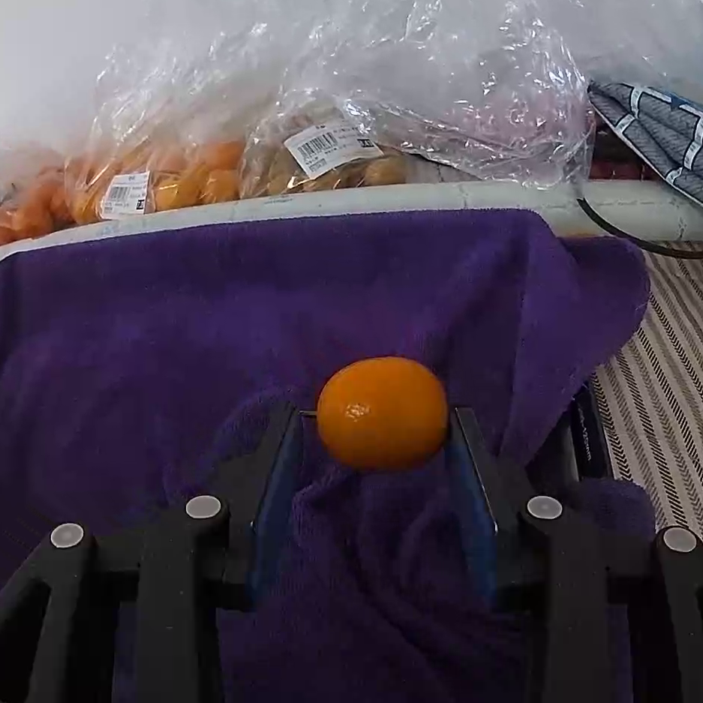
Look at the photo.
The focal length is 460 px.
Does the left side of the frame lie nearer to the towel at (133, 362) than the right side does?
yes
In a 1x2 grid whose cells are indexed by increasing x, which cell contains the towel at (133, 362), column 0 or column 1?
column 0
